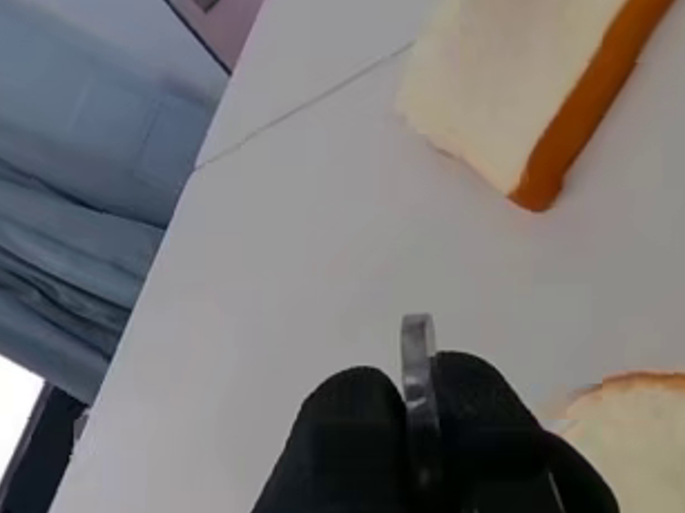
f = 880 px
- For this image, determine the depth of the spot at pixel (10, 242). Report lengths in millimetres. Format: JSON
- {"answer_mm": 1194}
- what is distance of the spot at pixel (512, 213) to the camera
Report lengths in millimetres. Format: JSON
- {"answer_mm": 258}
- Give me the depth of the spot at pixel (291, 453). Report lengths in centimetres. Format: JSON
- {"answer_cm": 8}
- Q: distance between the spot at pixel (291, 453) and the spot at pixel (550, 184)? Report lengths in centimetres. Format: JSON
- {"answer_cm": 18}
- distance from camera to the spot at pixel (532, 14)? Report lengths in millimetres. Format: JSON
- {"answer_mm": 270}
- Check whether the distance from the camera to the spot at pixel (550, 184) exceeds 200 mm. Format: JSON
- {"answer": true}
